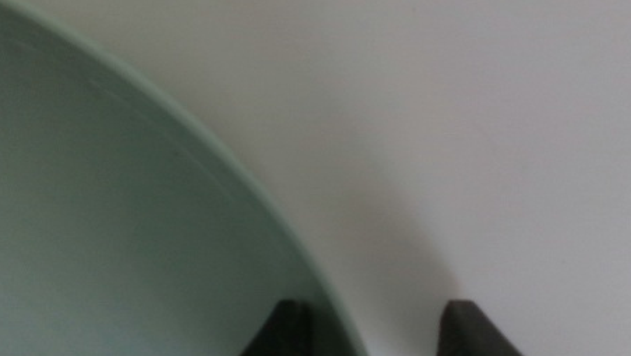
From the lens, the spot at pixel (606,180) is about 11.8 centimetres away.
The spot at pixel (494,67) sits 11.2 centimetres from the camera.
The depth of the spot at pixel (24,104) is 11.4 centimetres.
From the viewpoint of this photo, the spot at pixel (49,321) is 12.8 centimetres away.
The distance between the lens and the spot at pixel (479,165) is 11.8 centimetres.
